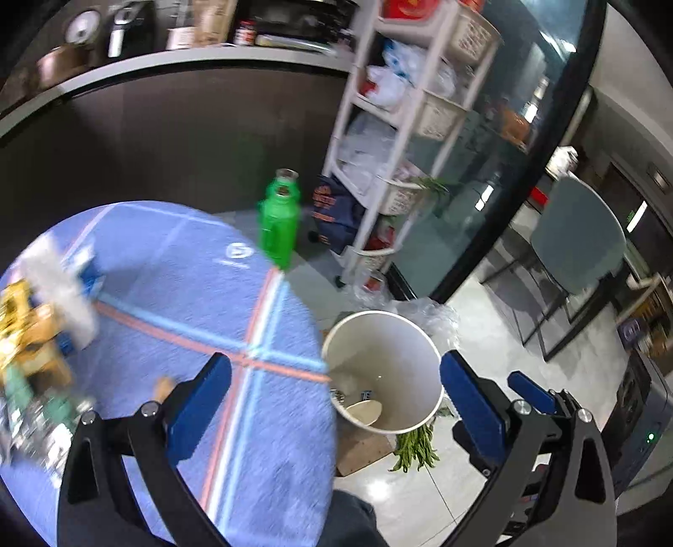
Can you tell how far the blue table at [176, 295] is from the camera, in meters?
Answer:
Estimated at 0.241 m.
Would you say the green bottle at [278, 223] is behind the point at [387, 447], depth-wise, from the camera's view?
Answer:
Yes
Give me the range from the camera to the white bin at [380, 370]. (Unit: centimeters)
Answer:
The depth is 50.9 cm.
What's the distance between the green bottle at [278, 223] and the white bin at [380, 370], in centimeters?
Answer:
They're about 58.3 cm apart.
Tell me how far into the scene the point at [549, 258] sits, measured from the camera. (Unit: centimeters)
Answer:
Roughly 98.5 cm.
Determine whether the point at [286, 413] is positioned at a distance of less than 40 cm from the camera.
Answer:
Yes
